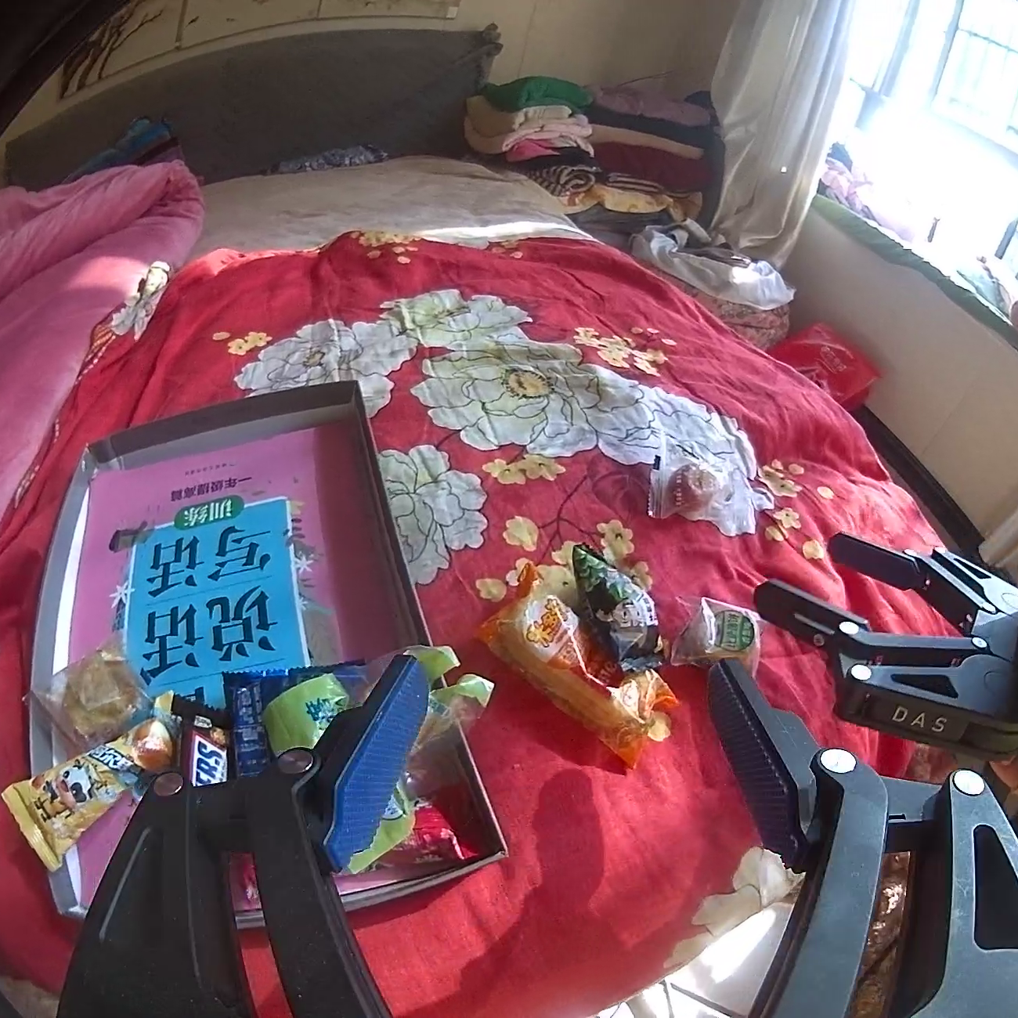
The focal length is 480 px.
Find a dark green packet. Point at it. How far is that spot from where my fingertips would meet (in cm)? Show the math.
Where the fingertips would meet: pixel (571, 662), depth ≈ 13.1 cm
Dark green packet: pixel (619, 613), depth ≈ 22.6 cm
Forward = object depth − fingertip depth = 22.6 − 13.1 = 9.5 cm
Right of the fingertips ≈ 2.2 cm
Down from the fingertips ≈ 0.2 cm
Total distance = √(forward² + right² + down²) = √(9.5² + 2.2² + 0.2²) = 9.8 cm
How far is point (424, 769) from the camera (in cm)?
17.2
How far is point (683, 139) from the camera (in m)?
1.338
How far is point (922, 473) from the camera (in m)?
1.300
